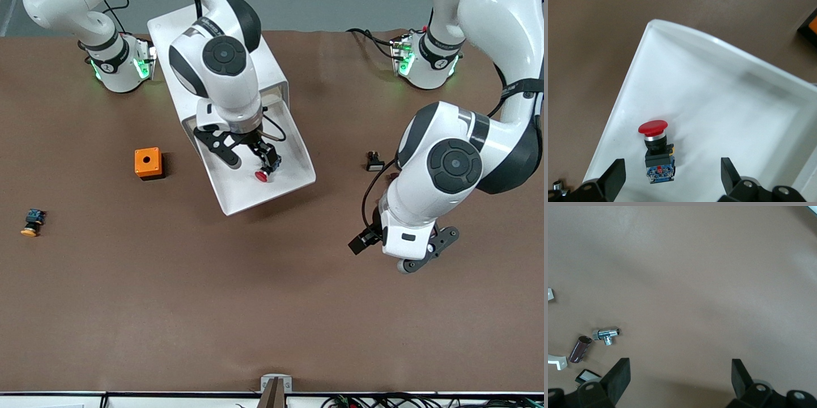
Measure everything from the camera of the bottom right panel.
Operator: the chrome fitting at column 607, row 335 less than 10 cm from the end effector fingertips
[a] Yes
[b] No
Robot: b
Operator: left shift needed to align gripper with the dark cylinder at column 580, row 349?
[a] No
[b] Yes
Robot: b
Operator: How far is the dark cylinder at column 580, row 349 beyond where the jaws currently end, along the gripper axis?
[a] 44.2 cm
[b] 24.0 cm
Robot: b
